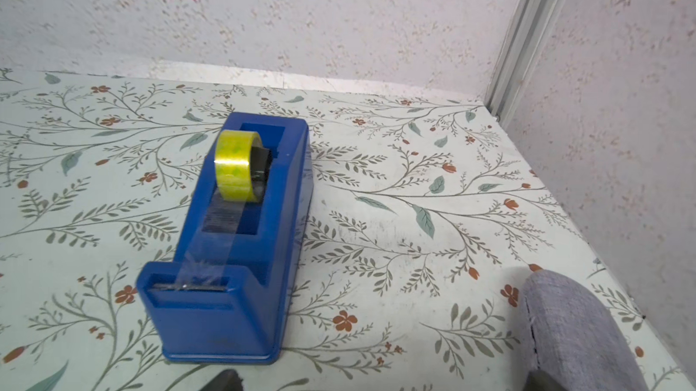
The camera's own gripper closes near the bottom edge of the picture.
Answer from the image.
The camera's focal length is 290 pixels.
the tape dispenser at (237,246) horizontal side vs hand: left
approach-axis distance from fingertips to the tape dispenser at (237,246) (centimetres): 7.3
